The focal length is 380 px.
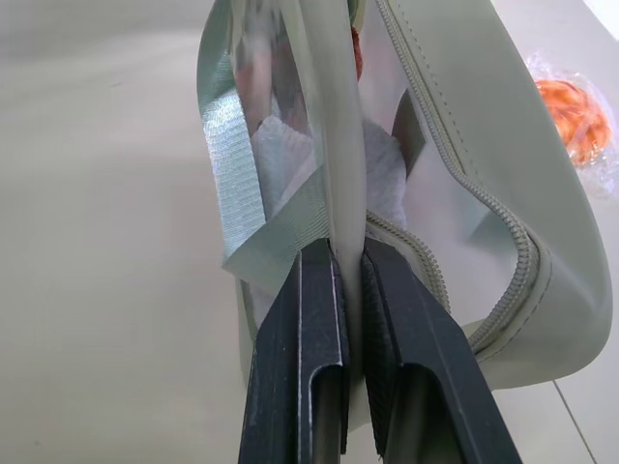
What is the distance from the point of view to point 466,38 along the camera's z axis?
0.116 metres

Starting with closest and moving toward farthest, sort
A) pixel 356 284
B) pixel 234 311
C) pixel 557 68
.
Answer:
1. pixel 356 284
2. pixel 234 311
3. pixel 557 68

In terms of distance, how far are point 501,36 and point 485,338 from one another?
3.85 inches

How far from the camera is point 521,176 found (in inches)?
4.06

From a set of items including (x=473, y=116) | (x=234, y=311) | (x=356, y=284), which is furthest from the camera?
(x=234, y=311)

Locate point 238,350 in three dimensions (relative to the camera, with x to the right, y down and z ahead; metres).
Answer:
(-0.036, 0.065, 0.209)

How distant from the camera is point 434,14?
117mm

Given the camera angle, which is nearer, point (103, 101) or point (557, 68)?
point (103, 101)

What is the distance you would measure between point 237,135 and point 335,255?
12.2 cm

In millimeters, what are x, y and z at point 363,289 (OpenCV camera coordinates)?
(12, 12, 77)

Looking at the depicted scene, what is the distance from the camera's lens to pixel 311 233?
0.105 metres

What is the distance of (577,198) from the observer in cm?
10.3

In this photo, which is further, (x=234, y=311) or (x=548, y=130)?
(x=234, y=311)

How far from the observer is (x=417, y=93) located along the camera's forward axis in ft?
0.349

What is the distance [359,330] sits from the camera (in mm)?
76

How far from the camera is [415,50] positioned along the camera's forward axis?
0.111 m

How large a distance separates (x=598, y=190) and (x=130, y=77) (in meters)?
0.433

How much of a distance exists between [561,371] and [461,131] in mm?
65

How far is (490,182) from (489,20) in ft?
0.201

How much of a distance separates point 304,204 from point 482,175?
4.7cm

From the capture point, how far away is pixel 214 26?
0.185m

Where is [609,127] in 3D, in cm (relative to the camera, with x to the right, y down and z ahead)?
(34.0, -11.6, 41.9)

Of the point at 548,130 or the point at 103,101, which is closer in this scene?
the point at 548,130
